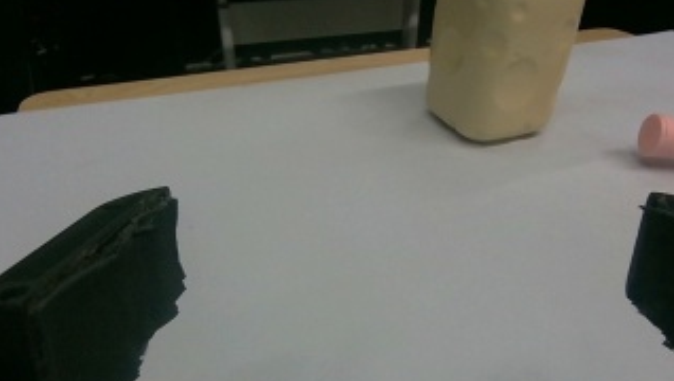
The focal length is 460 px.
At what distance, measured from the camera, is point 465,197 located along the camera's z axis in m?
0.290

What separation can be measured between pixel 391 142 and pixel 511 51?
0.105 meters

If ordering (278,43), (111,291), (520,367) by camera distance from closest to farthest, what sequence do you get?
(111,291)
(520,367)
(278,43)

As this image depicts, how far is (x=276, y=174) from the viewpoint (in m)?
0.312

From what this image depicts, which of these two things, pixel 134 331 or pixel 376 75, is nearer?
pixel 134 331

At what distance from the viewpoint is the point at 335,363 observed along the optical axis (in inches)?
7.61

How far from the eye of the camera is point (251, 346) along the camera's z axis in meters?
0.200

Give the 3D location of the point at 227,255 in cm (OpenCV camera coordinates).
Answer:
(-5.8, 3.4, 24.8)

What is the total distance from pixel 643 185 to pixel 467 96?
13.4cm

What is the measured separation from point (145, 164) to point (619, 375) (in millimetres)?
300

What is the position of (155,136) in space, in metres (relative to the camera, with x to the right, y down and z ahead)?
(-0.137, -0.041, 0.356)

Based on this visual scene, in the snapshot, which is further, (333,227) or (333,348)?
(333,227)

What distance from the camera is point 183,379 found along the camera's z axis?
18.8cm

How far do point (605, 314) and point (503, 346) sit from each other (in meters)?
0.057

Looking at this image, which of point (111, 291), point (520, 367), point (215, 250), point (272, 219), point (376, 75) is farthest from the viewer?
point (376, 75)

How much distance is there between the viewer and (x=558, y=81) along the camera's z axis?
33.2cm

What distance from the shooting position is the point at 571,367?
0.622 feet

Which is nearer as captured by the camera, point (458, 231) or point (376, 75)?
point (458, 231)

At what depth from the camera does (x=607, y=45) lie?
0.560 m

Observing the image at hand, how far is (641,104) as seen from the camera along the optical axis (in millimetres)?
414

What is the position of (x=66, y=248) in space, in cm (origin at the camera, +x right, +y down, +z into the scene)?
(-3.9, 0.8, 6.8)

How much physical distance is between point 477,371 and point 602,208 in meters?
0.157

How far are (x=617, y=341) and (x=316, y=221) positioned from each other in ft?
0.535
